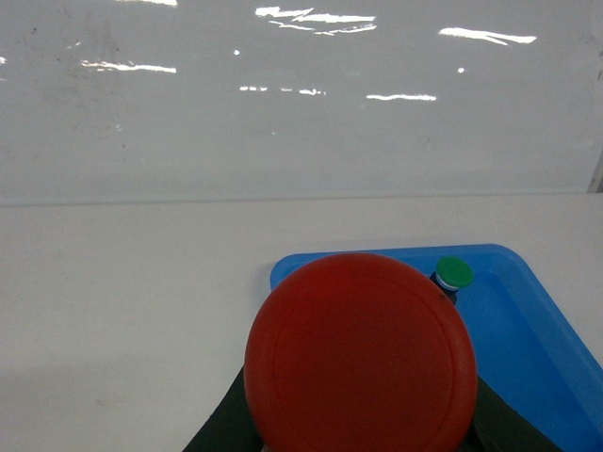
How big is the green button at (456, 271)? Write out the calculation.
Actual size ≈ 3.7 cm
Opposite edges: (437, 266), (472, 277)
Size in the image = √((472 − 437)² + (277 − 266)²) = 37 px
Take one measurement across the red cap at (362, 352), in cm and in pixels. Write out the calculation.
Actual size ≈ 3.8 cm
Opposite edges: (246, 352), (473, 352)
Size in the image = 473 − 246 = 227 px
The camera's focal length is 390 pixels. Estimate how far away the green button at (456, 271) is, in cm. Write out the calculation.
Distance = focal length × actual size ÷ size in the image = 390 × 3.7 ÷ 37 = 39.0 cm
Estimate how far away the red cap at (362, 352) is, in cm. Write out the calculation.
Distance = focal length × actual size ÷ size in the image = 390 × 3.8 ÷ 227 = 6.5 cm
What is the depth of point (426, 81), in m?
0.528
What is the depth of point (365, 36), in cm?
47.8
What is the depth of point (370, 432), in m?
0.063
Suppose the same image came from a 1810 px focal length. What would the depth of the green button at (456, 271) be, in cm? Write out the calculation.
Distance = focal length × actual size ÷ size in the image = 1810 × 3.7 ÷ 37 = 181.0 cm
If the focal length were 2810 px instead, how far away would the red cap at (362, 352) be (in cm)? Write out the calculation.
Distance = focal length × actual size ÷ size in the image = 2810 × 3.8 ÷ 227 = 47.0 cm
